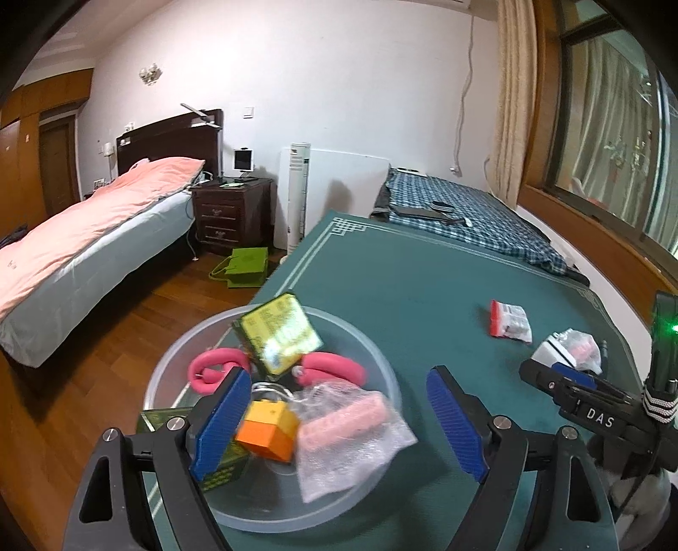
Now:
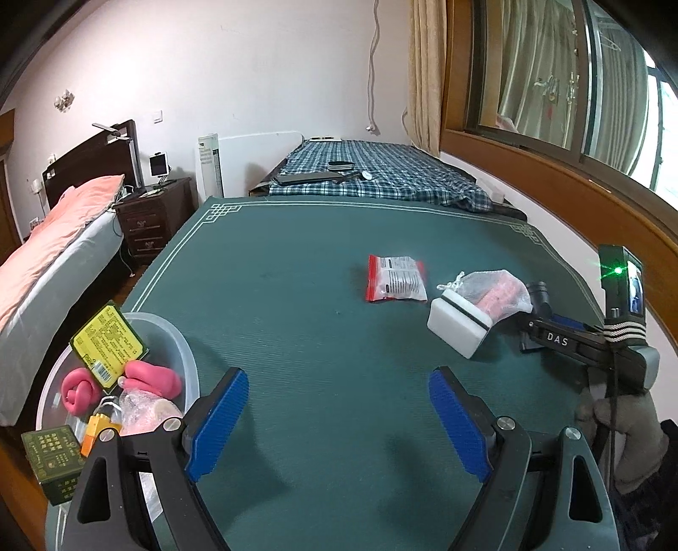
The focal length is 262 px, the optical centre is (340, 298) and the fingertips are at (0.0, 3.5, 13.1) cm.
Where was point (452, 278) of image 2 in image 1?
[552, 330]
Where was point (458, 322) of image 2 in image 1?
[559, 362]
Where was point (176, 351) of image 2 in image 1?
[365, 351]
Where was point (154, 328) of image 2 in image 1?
[328, 324]
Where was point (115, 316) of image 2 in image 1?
[294, 306]
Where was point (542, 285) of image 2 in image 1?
[604, 343]
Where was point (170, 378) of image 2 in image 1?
[365, 375]
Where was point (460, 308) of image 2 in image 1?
[561, 353]
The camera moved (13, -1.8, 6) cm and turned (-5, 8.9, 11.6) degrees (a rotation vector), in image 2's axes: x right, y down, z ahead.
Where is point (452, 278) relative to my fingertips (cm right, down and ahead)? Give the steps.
Same point in image 1: (552, 330)
Lens distortion: too large to triangulate
Depth ≈ 32.4 cm
Right of the camera ≈ 14.9 cm
Down from the camera ≈ -2.7 cm
From the fingertips = (right, down, depth) - fingertips = (14.9, -2.7, 32.4) - (0.0, 3.5, 13.1) = (14.9, -6.2, 19.3) cm
Between the fingers? no
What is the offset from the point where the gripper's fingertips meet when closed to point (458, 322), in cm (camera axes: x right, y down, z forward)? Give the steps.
Same point in image 1: (559, 362)
Lens distortion: too large to triangulate
Depth ≈ 21.2 cm
Right of the camera ≈ 10.4 cm
Down from the camera ≈ 2.1 cm
From the fingertips = (right, down, depth) - fingertips = (10.4, 2.1, 21.2) - (0.0, 3.5, 13.1) = (10.4, -1.4, 8.1) cm
Between the fingers? no
